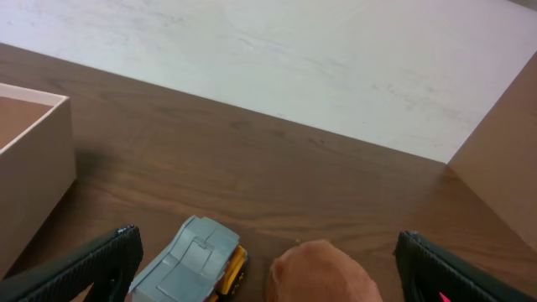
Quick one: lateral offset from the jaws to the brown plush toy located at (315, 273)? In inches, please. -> Right: 1.5 in
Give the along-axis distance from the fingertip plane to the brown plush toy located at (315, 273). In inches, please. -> About 3.1 in
